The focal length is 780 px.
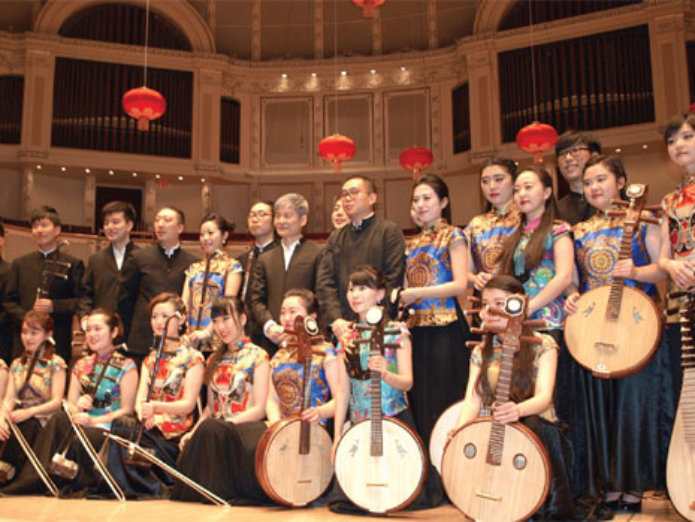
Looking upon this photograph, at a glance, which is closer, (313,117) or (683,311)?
(683,311)

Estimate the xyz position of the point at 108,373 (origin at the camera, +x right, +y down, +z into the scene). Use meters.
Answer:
(-1.29, 0.60, 4.16)

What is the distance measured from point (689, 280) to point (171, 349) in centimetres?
263

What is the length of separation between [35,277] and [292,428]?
2.73 m

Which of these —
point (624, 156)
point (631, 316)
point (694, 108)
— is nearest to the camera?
point (631, 316)

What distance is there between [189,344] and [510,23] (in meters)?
11.1

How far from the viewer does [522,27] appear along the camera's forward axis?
1336cm

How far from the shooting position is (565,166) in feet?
12.9

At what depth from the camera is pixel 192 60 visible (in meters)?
14.1

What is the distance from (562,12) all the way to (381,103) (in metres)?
3.42

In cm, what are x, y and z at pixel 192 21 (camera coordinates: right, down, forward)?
(-284, -438, 1419)

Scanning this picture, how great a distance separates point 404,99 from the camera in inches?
564

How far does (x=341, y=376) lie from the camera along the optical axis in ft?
11.5

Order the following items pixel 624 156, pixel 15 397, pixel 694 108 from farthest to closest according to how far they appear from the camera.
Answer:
pixel 624 156 > pixel 694 108 > pixel 15 397

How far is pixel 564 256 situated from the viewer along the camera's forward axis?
3318mm

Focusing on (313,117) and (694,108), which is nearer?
(694,108)

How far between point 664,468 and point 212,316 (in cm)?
218

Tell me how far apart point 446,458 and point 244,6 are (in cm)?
1319

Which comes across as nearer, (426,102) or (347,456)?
(347,456)

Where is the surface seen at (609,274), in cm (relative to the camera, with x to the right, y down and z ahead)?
(109, 6, 331)

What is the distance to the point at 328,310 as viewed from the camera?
385cm

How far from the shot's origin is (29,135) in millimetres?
13158

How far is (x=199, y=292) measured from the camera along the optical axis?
4648 mm
